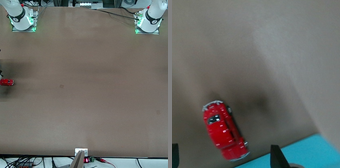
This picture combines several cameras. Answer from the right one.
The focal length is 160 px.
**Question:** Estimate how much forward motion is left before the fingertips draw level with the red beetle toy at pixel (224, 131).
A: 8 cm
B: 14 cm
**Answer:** A: 8 cm

